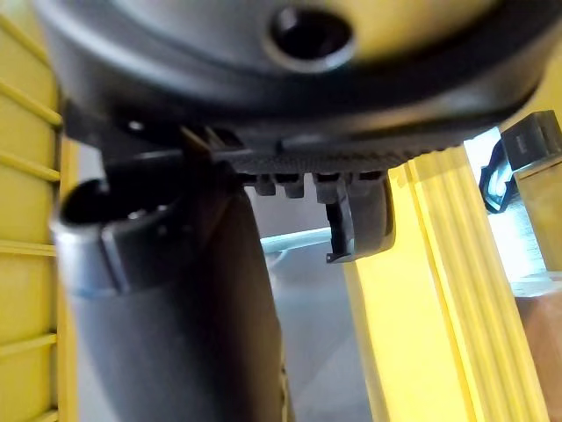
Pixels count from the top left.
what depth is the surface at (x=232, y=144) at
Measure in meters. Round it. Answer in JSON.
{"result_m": 0.06}
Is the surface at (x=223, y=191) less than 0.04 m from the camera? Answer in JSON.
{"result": false}
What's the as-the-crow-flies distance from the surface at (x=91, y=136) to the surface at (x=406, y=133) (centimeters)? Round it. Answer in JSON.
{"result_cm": 7}
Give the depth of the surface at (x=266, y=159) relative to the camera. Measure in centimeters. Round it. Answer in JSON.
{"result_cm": 7}
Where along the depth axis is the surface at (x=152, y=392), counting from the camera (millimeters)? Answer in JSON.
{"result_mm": 56}
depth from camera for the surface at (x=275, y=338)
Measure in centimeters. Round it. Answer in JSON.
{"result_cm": 9}
